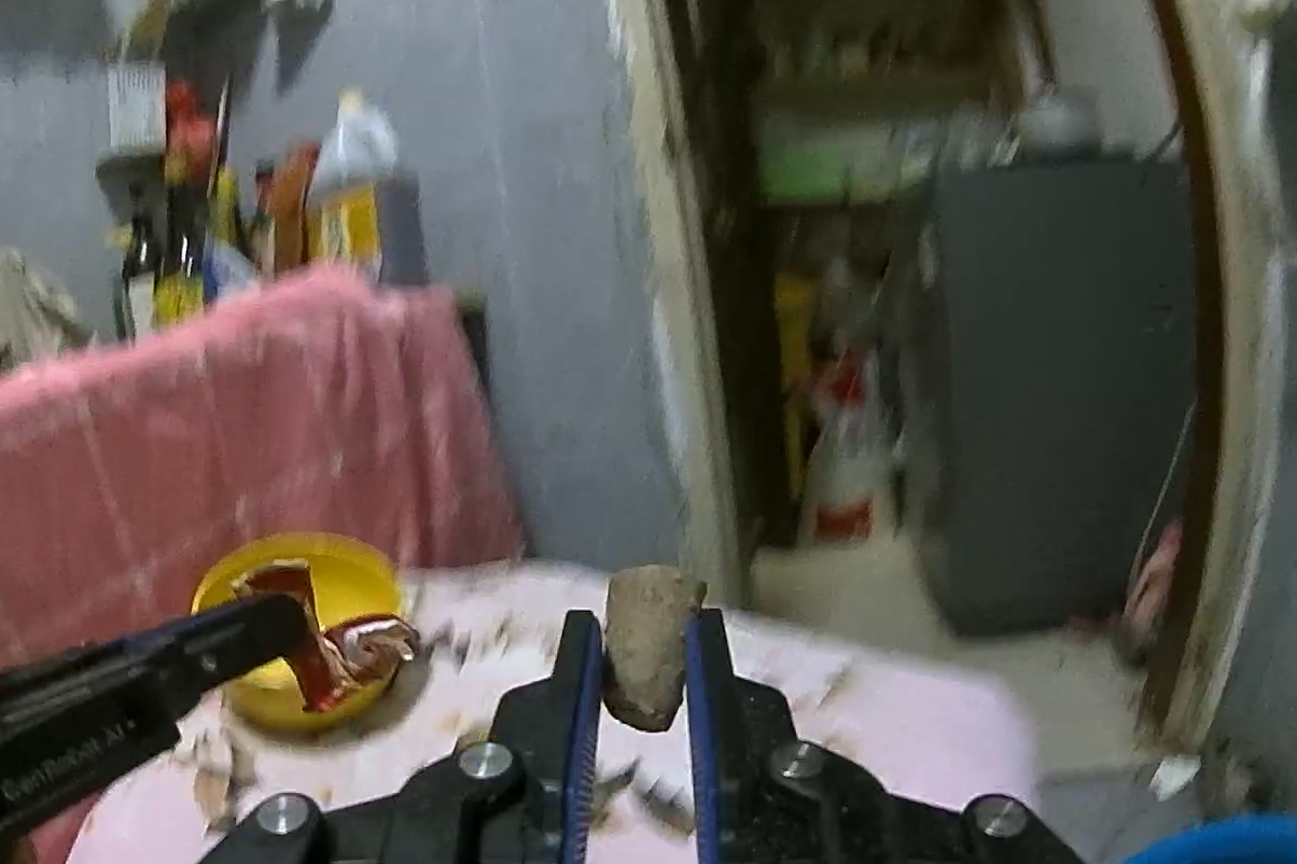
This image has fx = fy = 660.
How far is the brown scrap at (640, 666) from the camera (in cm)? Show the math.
True size ≈ 3.2 cm
Edges: (628, 726), (661, 565)
Size in the image = √((661 - 628)² + (726 - 565)²) = 164 px
Depth = focal length × true size / size in the image = 660 × 3.2 / 164 = 12.9 cm
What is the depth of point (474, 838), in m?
0.067
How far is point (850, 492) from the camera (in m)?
1.594
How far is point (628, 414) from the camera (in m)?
0.761
